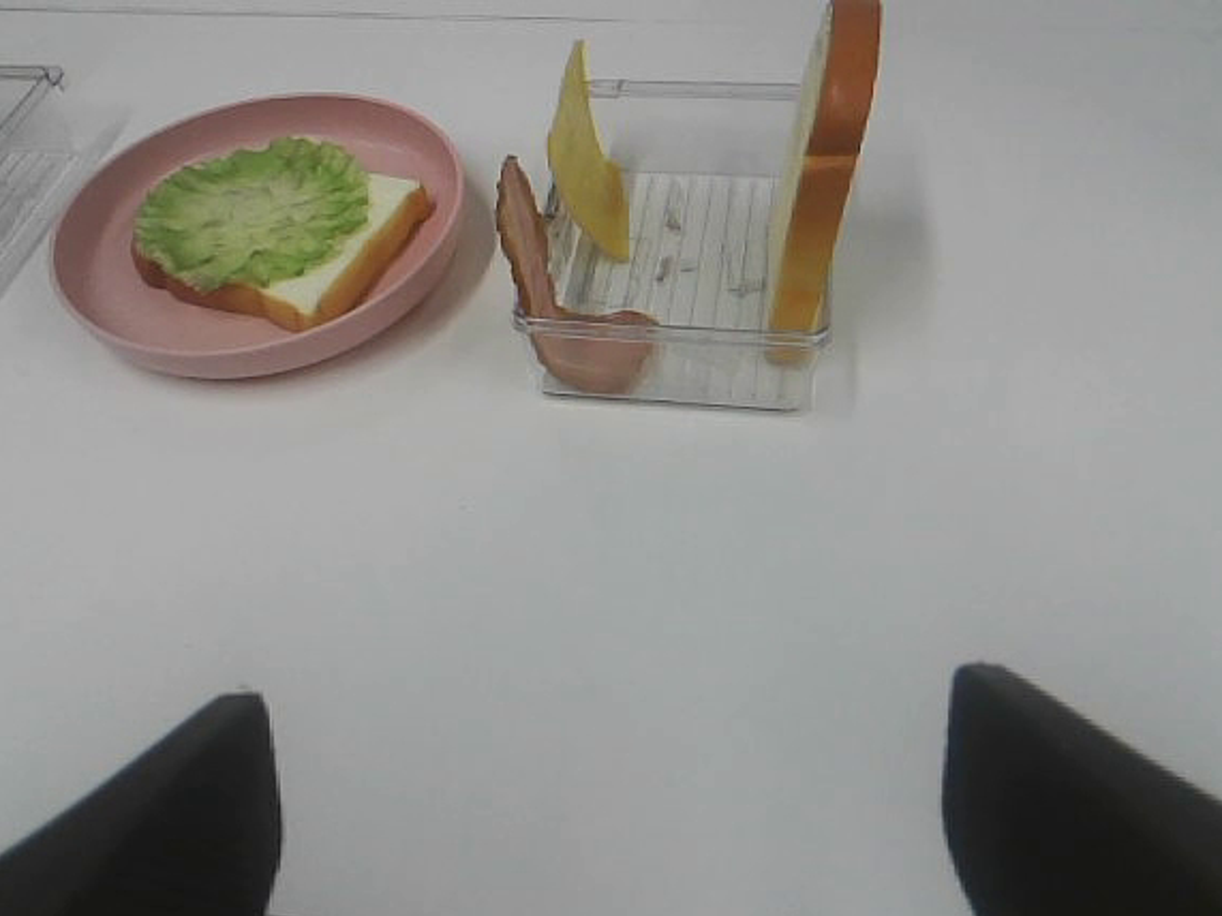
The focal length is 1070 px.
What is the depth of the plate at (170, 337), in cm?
51.3
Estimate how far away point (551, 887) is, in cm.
34.8
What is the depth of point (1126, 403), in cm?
46.3
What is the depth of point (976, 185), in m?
0.565
